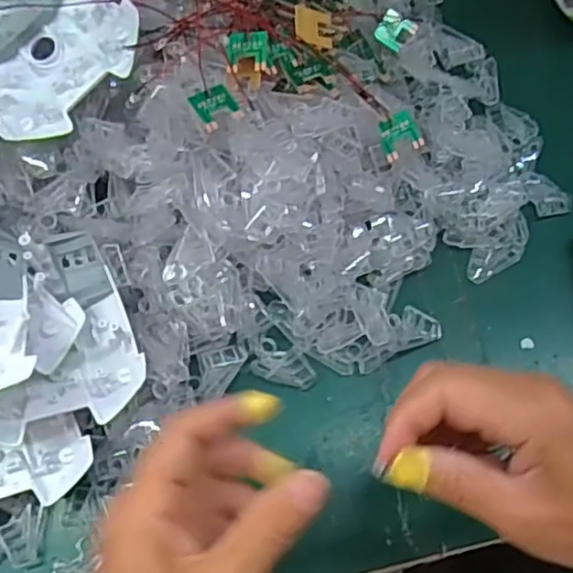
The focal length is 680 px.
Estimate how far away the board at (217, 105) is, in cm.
38.9
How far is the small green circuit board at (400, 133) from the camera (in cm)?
42.5
